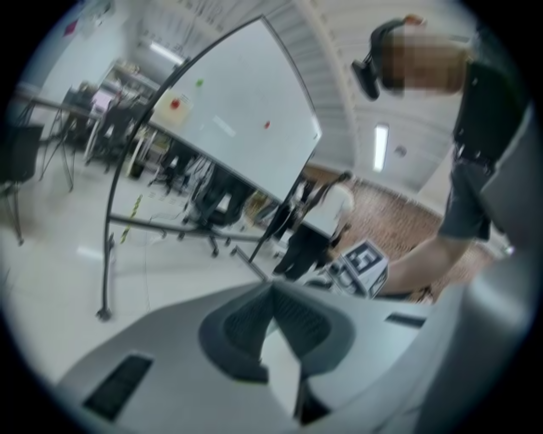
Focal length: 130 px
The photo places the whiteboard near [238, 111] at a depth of 65 cm.
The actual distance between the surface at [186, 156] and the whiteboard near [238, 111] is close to 232 cm.
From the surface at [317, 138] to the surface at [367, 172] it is 320 cm.
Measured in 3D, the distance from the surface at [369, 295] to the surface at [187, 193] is 371 cm.
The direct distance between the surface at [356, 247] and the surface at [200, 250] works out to 162 cm.
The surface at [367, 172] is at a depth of 343 cm.
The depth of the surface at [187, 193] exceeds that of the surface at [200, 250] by 155 cm.
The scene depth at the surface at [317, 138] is 142 cm.
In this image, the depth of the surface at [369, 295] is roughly 17 cm.
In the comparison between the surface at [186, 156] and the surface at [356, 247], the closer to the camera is the surface at [356, 247].
